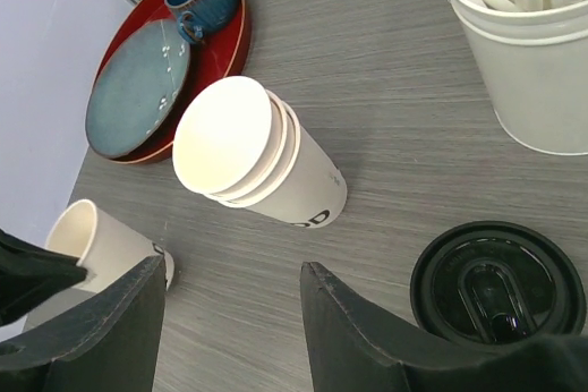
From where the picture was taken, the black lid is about 24.9 centimeters away.
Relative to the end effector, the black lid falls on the right.
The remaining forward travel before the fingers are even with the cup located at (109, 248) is 16.0 centimeters.
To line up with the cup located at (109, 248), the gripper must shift left.
